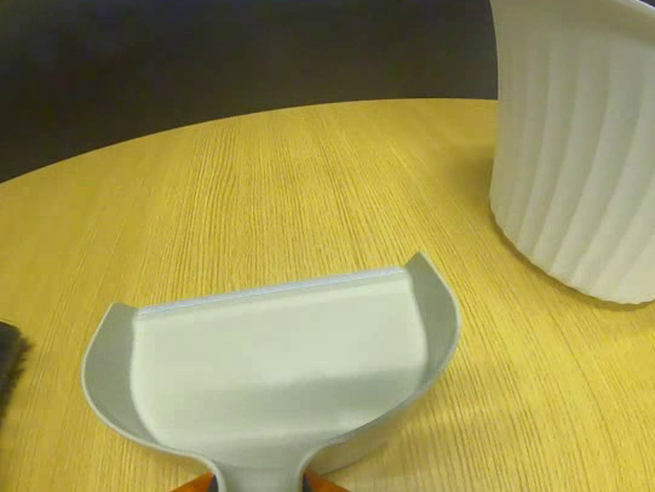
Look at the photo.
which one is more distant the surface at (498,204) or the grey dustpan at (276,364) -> The surface at (498,204), by depth.
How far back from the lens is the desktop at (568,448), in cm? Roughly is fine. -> Roughly 15cm.
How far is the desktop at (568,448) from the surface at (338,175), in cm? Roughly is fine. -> Around 29cm.
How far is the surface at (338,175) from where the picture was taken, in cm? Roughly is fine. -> About 34cm.
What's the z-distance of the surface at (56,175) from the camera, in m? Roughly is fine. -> The depth is 0.42m.
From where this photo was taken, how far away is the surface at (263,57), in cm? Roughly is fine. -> About 44cm from the camera.
